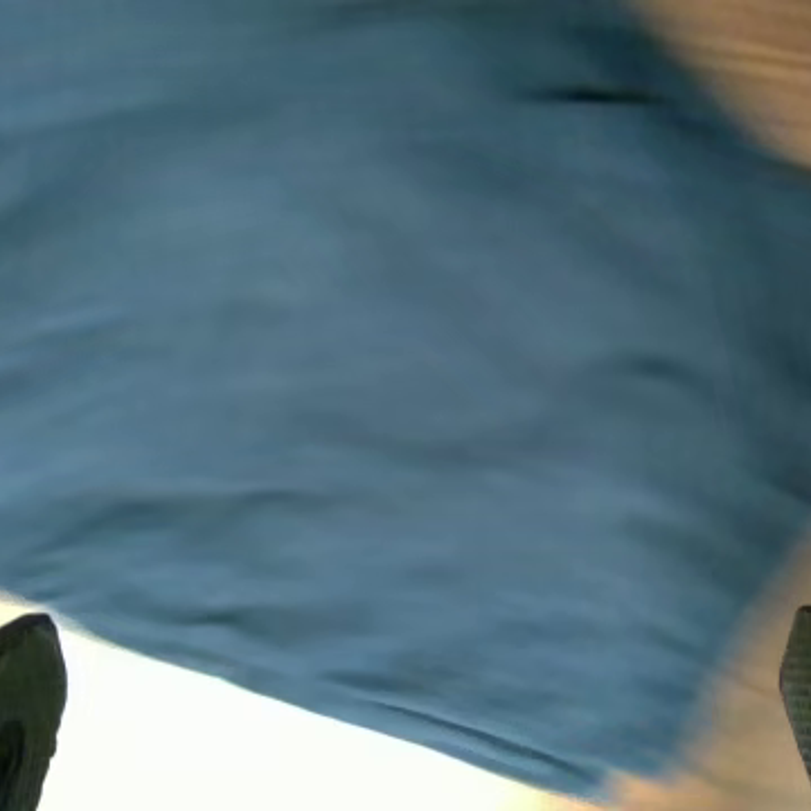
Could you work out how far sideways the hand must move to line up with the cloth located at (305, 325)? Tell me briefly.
Around 1.8 inches to the left.
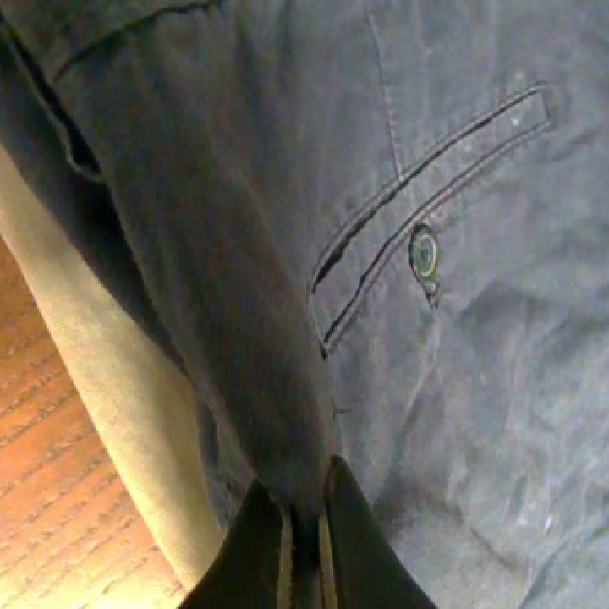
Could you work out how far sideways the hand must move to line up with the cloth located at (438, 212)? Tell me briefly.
Around 1.8 inches to the right.
